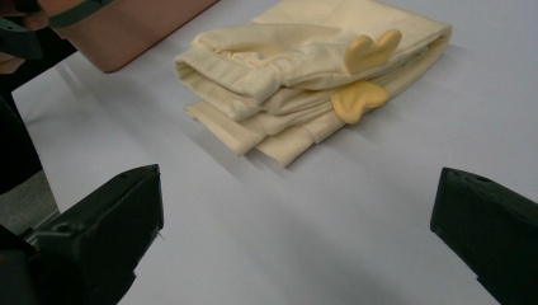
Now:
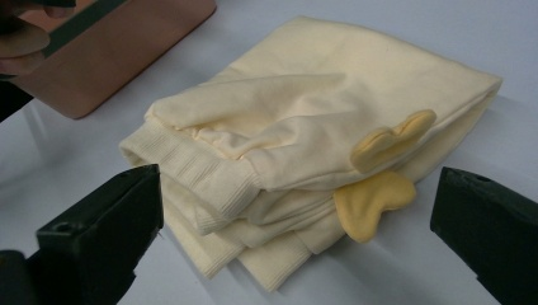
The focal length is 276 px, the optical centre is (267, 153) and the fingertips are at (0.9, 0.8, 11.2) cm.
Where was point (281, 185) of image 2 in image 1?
[296, 77]
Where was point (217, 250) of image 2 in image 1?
[244, 137]
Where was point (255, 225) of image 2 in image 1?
[274, 115]
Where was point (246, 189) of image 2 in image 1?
[272, 81]
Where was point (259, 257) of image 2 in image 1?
[274, 145]
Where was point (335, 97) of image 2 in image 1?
[333, 40]
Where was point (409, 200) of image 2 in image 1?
[383, 100]
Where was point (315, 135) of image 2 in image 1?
[320, 51]
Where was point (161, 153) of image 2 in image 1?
[206, 64]
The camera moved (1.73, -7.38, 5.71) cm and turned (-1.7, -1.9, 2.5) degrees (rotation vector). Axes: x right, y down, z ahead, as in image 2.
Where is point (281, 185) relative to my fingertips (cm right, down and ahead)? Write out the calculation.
In image 1: (296, 77)
Lens distortion: small
With the camera's turn undone = (296, 77) rotated by (1.7, 1.9, -2.5) degrees = (302, 66)
Shift in y = 66 − 185 = -119 px
Pixels from centre = 66 − 153 = -87 px
Depth = (focal length × move down − pixels from centre × move ahead) ÷ shift = (276 × (-7.38) − (-87) × 5.71) ÷ (-119) = (-2036.88 − (-496.77)) ÷ (-119) = -1540.11 ÷ (-119) = 12.9 cm
Right of the camera = (x − centre x) × depth ÷ focal length = (281 − 267) × 12.9 ÷ 276 = 0.7 cm
Down from the camera = (y − centre y) × depth ÷ focal length = (185 − 153) × 12.9 ÷ 276 = 1.5 cm
Offset = (right, down, depth) − fingertips = (0.7, 1.5, 12.9) − (0.9, 0.8, 11.2) = (-0.2, 0.7, 1.7) cm
Would the fingertips close on that exact spot? maybe
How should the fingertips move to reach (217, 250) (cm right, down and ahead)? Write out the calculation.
In image 1: (244, 137)
Lens distortion: small
With the camera's turn undone = (244, 137) rotated by (1.7, 1.9, -2.5) degrees = (252, 130)
Shift in y = 130 − 250 = -120 px
Pixels from centre = 130 − 153 = -23 px
Depth = (focal length × move down − pixels from centre × move ahead) ÷ shift = (276 × (-7.38) − (-23) × 5.71) ÷ (-120) = (-2036.88 − (-131.33)) ÷ (-120) = -1905.55 ÷ (-120) = 15.9 cm
Right of the camera = (x − centre x) × depth ÷ focal length = (217 − 267) × 15.9 ÷ 276 = -2.9 cm
Down from the camera = (y − centre y) × depth ÷ focal length = (250 − 153) × 15.9 ÷ 276 = 5.6 cm
Offset = (right, down, depth) − fingertips = (-2.9, 5.6, 15.9) − (0.9, 0.8, 11.2) = (-3.8, 4.8, 4.7) cm
Would the fingertips close on that exact spot? no
